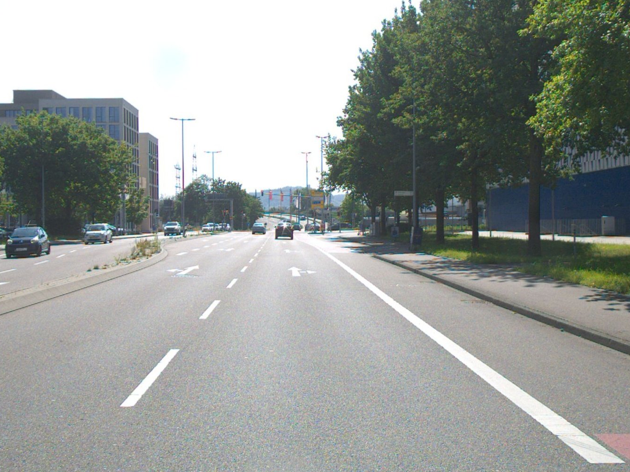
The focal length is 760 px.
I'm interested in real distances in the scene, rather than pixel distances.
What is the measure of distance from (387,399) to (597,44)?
43.2 feet

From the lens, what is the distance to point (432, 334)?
1090 centimetres

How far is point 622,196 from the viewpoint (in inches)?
2186

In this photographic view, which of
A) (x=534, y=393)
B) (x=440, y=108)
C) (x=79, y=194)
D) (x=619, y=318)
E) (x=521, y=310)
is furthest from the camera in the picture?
(x=79, y=194)

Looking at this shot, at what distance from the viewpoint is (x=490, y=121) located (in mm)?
32683

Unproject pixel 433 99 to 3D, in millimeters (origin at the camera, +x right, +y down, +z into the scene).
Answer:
(5132, -5626, 32722)

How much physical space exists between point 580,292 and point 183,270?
13.3 metres

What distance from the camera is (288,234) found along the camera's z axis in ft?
252

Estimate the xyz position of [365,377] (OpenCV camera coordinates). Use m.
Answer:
(0.51, 1.38, 7.75)

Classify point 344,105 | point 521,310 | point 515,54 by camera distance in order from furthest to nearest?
point 344,105
point 515,54
point 521,310

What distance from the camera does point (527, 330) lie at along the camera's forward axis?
11.3 m

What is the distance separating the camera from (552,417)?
620cm

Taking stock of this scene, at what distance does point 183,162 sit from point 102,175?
27.5ft

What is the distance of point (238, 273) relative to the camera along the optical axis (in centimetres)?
2367

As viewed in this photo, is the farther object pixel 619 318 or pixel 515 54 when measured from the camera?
pixel 515 54

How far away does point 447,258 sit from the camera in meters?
30.0

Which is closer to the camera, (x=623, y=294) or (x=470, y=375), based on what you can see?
(x=470, y=375)

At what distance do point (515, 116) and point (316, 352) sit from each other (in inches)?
1078

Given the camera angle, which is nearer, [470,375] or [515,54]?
[470,375]

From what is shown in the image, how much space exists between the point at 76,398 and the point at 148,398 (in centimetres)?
64

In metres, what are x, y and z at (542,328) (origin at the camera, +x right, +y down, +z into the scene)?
(3.48, 1.35, 11.63)

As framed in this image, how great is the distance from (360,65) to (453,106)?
23493 mm

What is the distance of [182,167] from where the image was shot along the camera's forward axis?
68.2 metres
